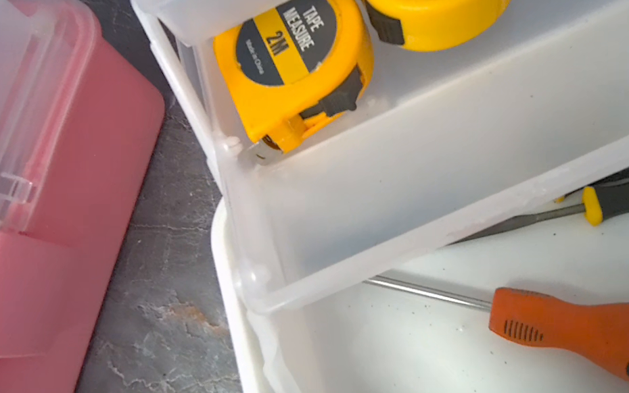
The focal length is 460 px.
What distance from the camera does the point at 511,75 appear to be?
0.230 metres

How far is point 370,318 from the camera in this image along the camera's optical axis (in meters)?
0.221

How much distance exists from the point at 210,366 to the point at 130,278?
0.071 m

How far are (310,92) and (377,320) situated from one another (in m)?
0.118

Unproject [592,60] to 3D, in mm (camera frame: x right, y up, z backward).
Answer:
(142, 65, -220)

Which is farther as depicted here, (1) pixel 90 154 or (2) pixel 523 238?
(1) pixel 90 154

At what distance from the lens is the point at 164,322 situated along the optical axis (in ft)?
0.848

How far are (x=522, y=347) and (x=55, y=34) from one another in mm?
252

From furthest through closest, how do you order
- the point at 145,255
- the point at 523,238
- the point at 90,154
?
the point at 145,255, the point at 90,154, the point at 523,238

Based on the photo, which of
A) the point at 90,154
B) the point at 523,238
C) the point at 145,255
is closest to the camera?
the point at 523,238

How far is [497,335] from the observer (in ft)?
0.655

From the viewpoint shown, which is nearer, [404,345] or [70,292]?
[404,345]

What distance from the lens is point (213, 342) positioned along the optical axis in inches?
9.69

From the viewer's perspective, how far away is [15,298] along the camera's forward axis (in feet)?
0.683

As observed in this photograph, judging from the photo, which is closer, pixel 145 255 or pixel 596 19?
pixel 596 19

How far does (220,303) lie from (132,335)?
5.4 centimetres

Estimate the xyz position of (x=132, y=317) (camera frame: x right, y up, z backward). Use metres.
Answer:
(-0.100, -0.064, -0.266)

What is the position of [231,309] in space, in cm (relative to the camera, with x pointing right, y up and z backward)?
(-2.9, -3.9, -17.0)

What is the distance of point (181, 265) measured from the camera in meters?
0.265

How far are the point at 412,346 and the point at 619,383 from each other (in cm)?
9.1

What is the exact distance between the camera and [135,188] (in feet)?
0.927

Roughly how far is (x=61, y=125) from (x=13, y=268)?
0.202ft

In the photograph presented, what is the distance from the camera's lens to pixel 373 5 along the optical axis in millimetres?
154
